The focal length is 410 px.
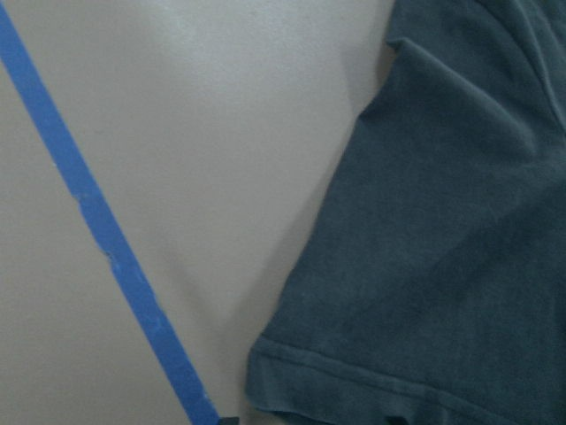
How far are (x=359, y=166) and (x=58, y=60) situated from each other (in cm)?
13.2

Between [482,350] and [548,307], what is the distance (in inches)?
1.64

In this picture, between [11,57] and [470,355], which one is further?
[470,355]

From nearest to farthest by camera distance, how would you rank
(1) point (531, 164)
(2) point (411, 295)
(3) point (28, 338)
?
1. (3) point (28, 338)
2. (2) point (411, 295)
3. (1) point (531, 164)

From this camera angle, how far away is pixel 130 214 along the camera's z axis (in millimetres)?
161

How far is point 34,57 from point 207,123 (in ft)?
0.23

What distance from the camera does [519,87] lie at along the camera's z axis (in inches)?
8.25

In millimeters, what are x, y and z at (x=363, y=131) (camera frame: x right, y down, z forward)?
(37, -38, 189)

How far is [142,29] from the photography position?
0.17 m

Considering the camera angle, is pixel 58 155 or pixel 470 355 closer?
pixel 58 155

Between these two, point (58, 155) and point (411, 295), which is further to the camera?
point (411, 295)

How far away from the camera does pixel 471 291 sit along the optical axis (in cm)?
18.7

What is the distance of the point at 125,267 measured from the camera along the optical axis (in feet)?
0.52

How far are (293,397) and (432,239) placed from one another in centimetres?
9.2

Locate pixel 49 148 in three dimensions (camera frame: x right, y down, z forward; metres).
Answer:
(-0.090, -0.026, 0.158)

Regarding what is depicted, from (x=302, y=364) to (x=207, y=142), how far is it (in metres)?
0.10

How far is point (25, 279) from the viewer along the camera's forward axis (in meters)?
0.15

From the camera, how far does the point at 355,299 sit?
0.573ft

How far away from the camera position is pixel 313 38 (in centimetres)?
19.0

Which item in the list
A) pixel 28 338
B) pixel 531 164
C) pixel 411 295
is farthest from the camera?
pixel 531 164

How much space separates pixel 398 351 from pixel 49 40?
192 mm

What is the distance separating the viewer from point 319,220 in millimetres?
178

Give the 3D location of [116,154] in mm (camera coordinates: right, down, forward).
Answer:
(-66, -24, 163)
